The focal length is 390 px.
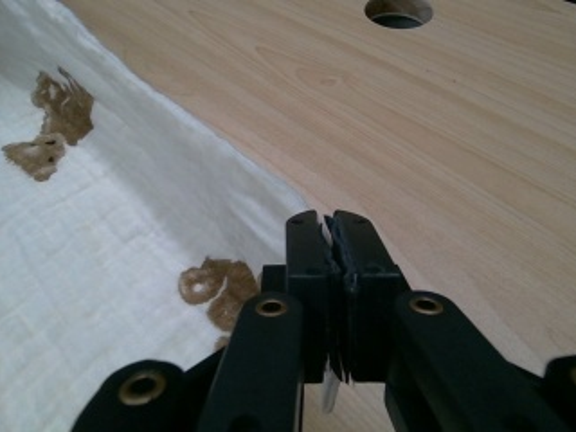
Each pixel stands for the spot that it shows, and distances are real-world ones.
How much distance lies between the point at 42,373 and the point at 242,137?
0.469 ft

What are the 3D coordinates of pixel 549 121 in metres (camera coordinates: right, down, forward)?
(0.149, -0.054, 0.220)

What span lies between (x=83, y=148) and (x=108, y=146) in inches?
0.64

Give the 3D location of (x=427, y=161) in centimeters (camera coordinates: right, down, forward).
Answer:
(7.4, -2.9, 20.6)

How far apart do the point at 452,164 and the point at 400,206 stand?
4.1 centimetres

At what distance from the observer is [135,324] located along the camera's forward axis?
0.161 meters

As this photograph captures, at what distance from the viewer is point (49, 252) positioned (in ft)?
0.598

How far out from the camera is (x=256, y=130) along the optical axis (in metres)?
0.223

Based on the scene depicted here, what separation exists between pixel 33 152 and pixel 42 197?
0.036 m

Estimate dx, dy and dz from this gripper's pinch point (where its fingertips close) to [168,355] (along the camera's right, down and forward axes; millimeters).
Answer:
(-57, 48, 41)

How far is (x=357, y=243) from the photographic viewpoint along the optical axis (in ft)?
0.284

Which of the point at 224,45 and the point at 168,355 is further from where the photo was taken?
the point at 224,45

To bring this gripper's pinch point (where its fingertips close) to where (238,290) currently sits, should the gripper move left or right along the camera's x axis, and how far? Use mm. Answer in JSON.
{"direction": "left", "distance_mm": 31}

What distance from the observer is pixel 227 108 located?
9.21 inches

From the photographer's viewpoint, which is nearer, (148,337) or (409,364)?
(409,364)

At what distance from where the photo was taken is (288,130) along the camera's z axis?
0.222m

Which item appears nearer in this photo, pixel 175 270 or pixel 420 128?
pixel 175 270

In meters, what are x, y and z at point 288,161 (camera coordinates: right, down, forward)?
(0.001, -0.029, 0.209)

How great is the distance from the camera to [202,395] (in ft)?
0.204

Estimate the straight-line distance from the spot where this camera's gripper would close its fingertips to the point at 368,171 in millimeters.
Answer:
100

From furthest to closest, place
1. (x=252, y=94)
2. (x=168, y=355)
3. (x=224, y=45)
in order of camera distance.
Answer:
(x=224, y=45) > (x=252, y=94) > (x=168, y=355)

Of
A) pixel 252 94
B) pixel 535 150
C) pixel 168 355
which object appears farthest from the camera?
pixel 252 94

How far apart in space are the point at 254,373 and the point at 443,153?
0.186 metres

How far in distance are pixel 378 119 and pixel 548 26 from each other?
16.2cm

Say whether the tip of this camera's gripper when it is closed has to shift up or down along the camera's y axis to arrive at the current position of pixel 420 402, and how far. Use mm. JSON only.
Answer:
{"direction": "down", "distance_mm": 25}

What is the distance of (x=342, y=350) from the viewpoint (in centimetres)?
8.2

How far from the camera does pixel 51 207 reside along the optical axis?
0.647ft
